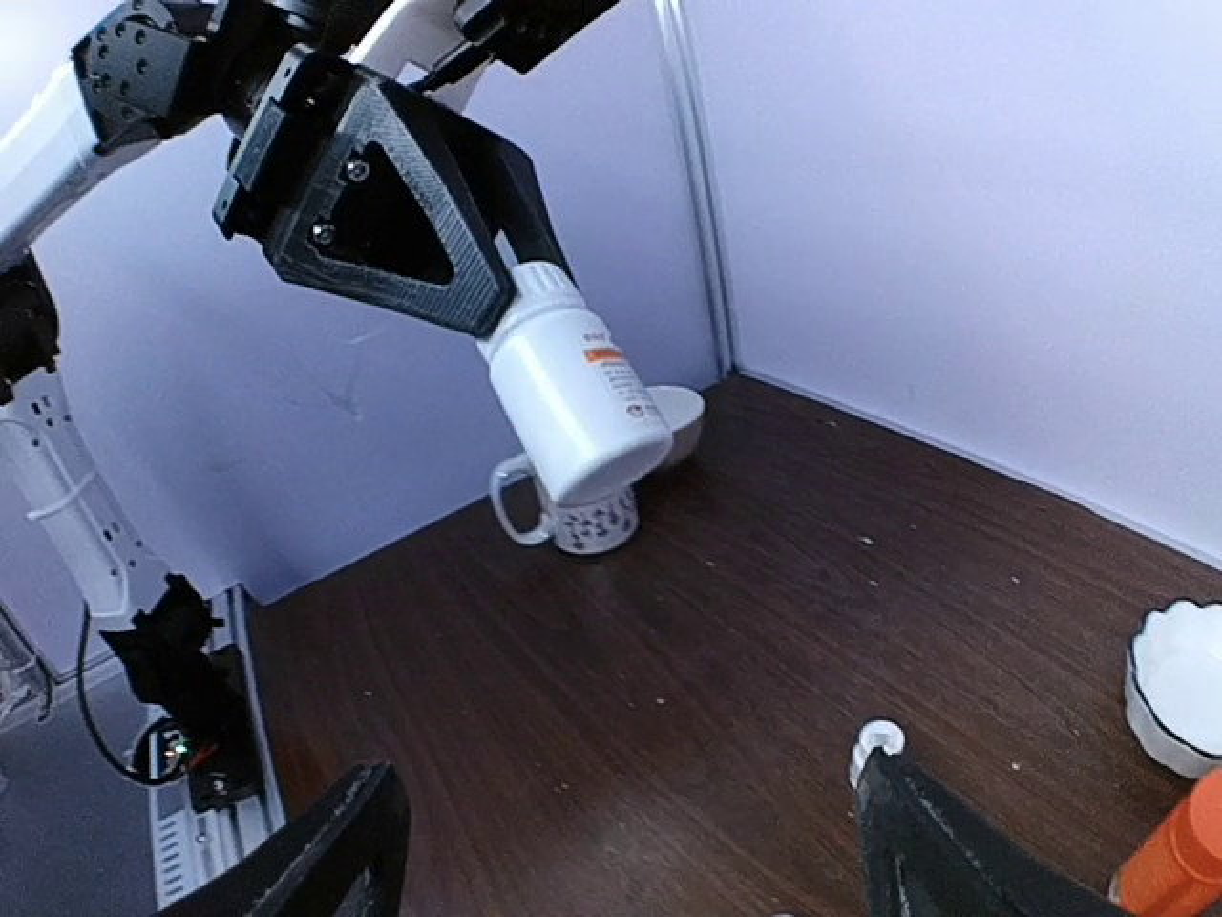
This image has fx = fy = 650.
Prompt: What's the grasp width for the bottle at pixel column 592, row 428 (centimetres)?
Response: 3.0 centimetres.

Prompt: What is the longest measurement of the bottle at pixel column 592, row 428 (centimetres)?
Response: 5.1 centimetres.

